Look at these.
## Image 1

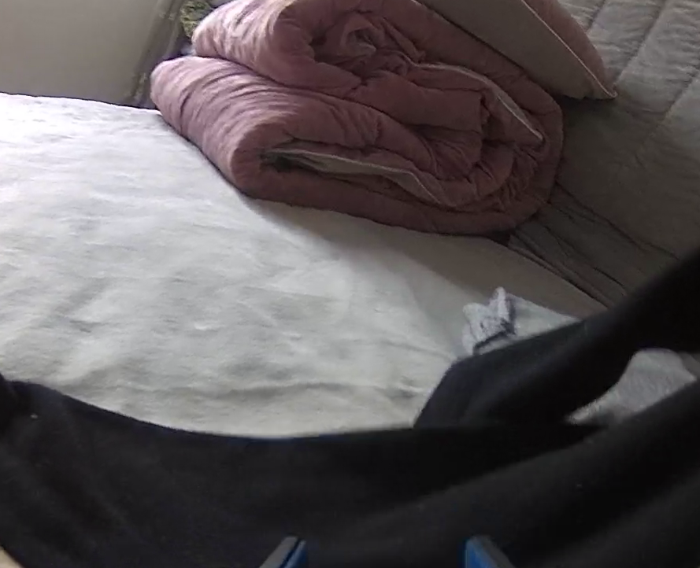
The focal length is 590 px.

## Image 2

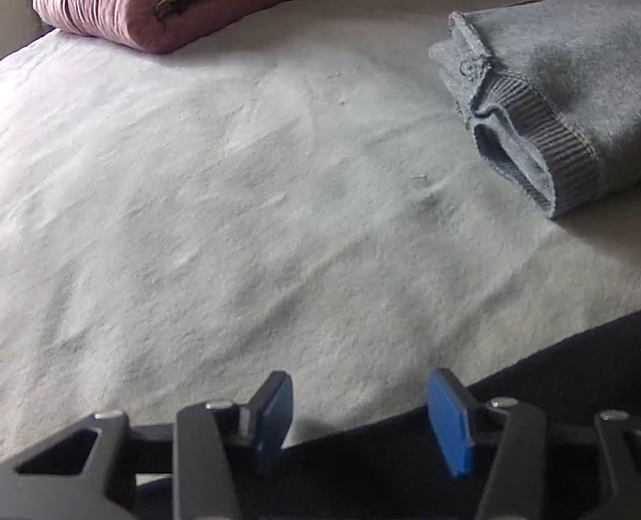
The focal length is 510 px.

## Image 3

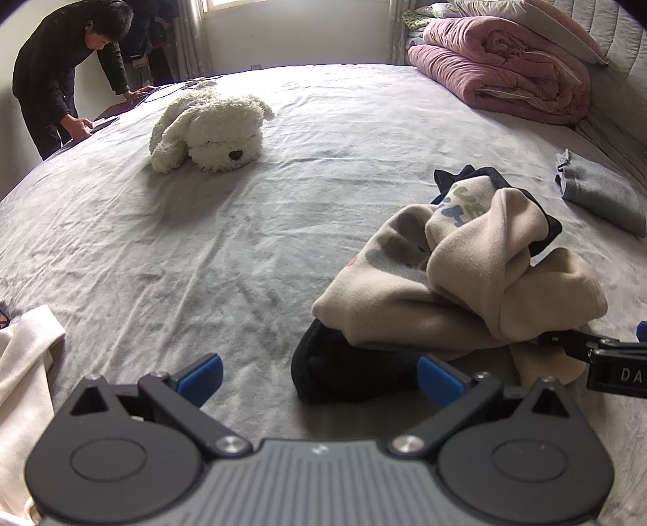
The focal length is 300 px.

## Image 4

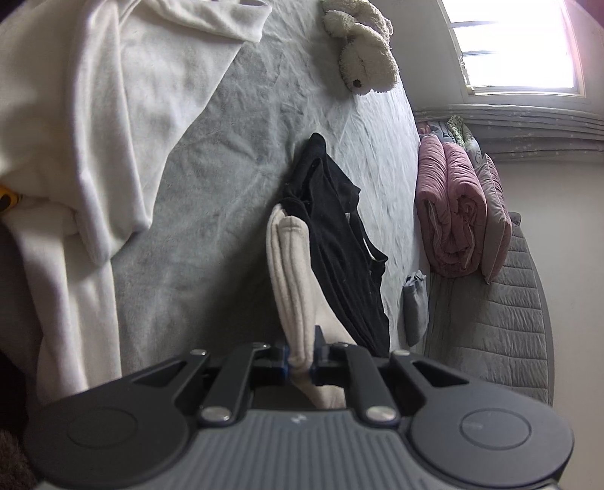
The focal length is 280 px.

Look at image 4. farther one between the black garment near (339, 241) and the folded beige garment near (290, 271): The black garment
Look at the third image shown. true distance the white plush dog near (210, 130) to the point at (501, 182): 0.38 metres
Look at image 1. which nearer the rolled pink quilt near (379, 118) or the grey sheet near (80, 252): The grey sheet
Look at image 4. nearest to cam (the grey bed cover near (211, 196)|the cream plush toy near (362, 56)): The grey bed cover
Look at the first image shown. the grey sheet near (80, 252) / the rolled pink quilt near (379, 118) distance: 0.47 metres
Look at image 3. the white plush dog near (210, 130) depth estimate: 0.38 metres
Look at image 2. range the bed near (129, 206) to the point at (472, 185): 0.19 metres
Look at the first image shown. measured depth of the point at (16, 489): 0.15 metres
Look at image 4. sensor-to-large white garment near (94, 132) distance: 0.09 metres
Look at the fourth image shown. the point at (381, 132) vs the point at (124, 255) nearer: The point at (124, 255)
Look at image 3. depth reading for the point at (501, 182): 0.22 metres
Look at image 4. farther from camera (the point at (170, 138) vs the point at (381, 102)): The point at (381, 102)
